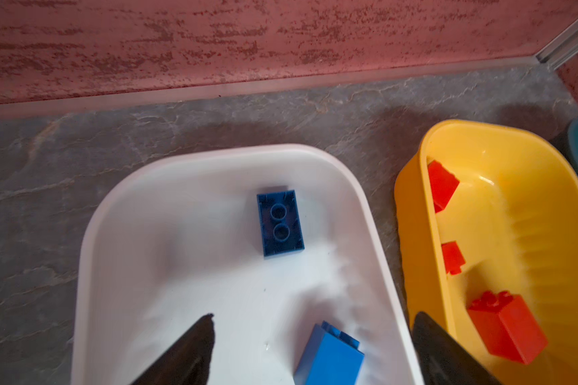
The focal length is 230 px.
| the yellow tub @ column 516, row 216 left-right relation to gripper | right |
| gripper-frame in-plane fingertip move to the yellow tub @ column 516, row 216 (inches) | right by 8.8, down by 1.6 |
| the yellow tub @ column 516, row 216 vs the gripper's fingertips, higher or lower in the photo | higher |
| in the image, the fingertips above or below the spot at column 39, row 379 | above |
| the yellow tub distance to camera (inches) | 9.7 |
